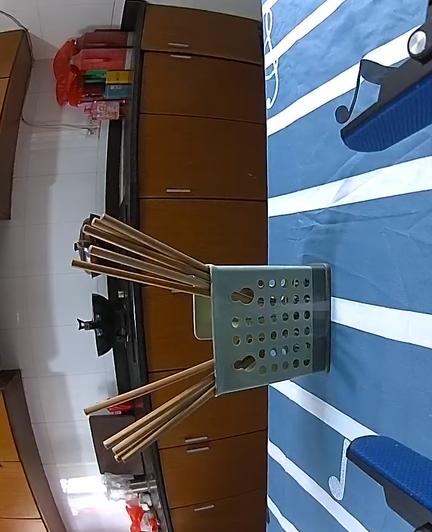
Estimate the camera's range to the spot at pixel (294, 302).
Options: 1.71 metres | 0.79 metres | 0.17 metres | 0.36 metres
0.36 metres
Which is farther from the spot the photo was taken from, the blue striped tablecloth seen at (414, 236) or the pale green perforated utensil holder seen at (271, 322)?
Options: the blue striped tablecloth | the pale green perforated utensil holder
the pale green perforated utensil holder
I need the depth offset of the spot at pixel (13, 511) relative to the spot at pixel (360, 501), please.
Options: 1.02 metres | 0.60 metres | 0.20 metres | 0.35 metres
1.02 metres
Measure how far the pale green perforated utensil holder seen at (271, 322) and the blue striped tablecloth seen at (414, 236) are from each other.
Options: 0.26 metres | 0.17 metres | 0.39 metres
0.17 metres
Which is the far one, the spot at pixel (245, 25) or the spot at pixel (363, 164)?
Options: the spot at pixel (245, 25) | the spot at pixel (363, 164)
the spot at pixel (245, 25)
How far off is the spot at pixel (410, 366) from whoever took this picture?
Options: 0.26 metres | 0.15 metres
0.26 metres
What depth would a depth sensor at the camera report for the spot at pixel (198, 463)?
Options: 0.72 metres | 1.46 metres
1.46 metres
